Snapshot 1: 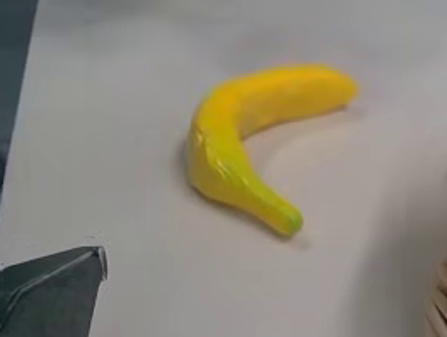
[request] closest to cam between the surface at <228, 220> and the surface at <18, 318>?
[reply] the surface at <18, 318>
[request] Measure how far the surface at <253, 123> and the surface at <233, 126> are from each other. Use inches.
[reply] 1.4 inches
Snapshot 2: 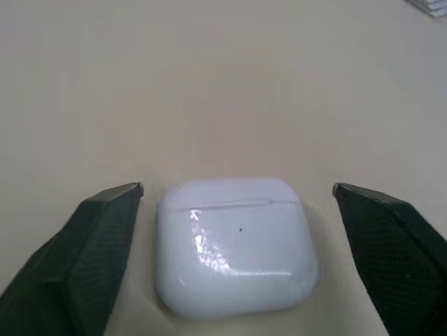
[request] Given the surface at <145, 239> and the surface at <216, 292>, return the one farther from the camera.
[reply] the surface at <145, 239>
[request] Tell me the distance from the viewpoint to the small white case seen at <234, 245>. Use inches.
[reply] 3.4 inches
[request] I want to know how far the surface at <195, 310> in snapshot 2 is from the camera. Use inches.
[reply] 3.1 inches
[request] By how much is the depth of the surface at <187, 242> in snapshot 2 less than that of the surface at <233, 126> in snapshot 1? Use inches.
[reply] 9.8 inches
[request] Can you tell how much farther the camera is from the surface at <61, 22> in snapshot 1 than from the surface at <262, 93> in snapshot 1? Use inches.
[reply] 6.0 inches
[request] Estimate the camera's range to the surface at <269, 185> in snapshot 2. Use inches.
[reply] 4.0 inches
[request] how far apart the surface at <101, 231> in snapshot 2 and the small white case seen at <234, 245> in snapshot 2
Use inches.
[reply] 1.6 inches
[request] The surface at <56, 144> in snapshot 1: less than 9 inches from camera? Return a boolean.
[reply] false
